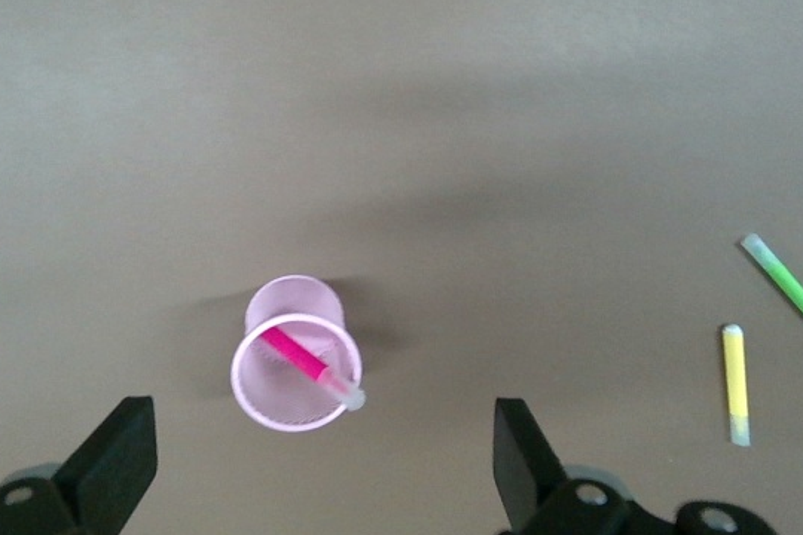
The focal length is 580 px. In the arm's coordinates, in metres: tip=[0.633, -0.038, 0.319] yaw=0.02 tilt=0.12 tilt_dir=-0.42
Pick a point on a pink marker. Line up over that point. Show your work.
Pink marker: pixel (293, 352)
Going straight down, the gripper lands at: (306, 236)
Offset right in the image ≈ -0.014 m
Offset up in the image ≈ -0.079 m
Image right, in the arm's axes = (cos(yaw), sin(yaw)) = (cos(0.02), sin(0.02)) = (1.000, 0.020)
Image up, in the arm's axes = (-sin(yaw), cos(yaw)) = (-0.020, 1.000)
Move = offset right × image right + offset up × image up = -0.014 × (1.000, 0.020) + (-0.079) × (-0.020, 1.000) = (-0.012, -0.079) m
New position = tip + move = (0.633, -0.038) + (-0.012, -0.079) = (0.621, -0.117) m
Length of the move = √((-0.012)² + (-0.079)²) = 0.080 m
Lined up to begin with (within 0.02 m)? 0.080 ≥ 0.02, so no
